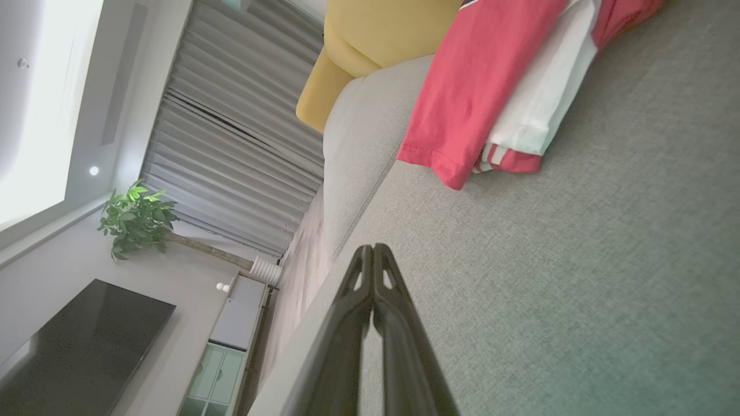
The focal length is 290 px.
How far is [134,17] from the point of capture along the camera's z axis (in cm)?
258.8

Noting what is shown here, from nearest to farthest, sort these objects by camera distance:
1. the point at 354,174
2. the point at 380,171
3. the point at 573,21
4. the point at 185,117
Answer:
1. the point at 573,21
2. the point at 380,171
3. the point at 354,174
4. the point at 185,117

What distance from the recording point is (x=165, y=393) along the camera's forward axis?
212.7cm

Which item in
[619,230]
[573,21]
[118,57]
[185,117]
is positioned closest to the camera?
[619,230]

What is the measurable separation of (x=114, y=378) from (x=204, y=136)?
8.835 ft

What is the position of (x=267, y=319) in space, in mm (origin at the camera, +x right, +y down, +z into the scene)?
(-1102, 960, 3055)

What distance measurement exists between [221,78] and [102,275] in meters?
2.406

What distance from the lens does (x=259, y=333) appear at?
311.0 centimetres

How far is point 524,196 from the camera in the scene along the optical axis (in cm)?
17.6

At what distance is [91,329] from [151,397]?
717 millimetres

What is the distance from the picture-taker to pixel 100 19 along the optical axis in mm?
2221

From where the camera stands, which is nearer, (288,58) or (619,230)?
(619,230)

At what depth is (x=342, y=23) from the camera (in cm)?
112.0

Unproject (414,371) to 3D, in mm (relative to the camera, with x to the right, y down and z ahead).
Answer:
(9, 29, 58)

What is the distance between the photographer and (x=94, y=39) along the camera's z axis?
2.275 m

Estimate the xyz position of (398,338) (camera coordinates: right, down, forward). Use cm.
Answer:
(0.6, 2.5, 6.6)

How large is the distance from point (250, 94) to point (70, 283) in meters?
2.577

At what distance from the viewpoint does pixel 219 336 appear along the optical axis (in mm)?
2360

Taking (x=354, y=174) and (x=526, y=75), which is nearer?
(x=526, y=75)

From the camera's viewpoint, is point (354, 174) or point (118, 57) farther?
point (118, 57)

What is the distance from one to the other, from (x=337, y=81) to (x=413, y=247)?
2694 mm

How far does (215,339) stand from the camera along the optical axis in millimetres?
2325

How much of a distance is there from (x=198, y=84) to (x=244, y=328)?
276.9cm
